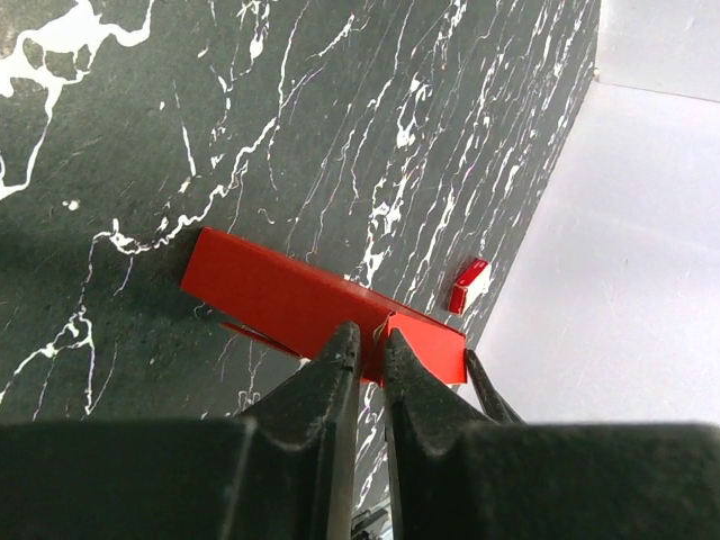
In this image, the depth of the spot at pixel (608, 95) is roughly 81.1 centimeters.
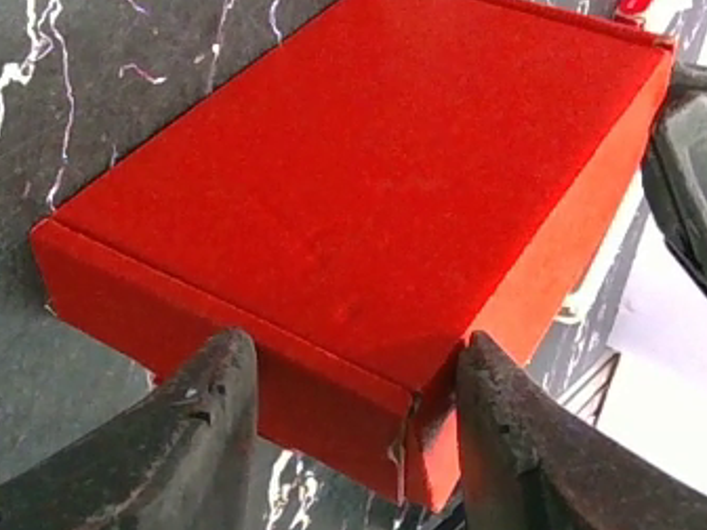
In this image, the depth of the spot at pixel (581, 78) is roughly 19.8 centimeters.
